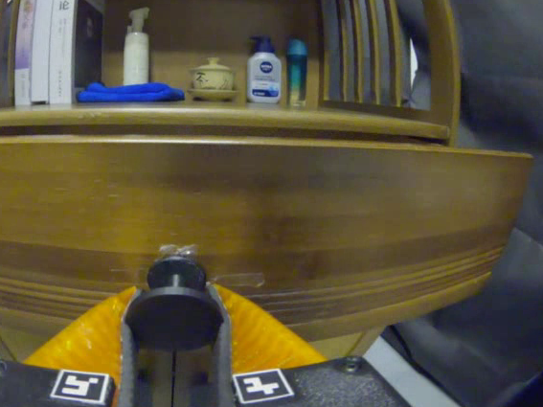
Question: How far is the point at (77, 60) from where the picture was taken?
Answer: 13.0 inches

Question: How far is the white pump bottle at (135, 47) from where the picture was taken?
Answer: 16.5 inches

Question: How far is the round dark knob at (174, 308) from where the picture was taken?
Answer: 3.9 inches

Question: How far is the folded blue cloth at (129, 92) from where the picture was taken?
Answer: 14.7 inches

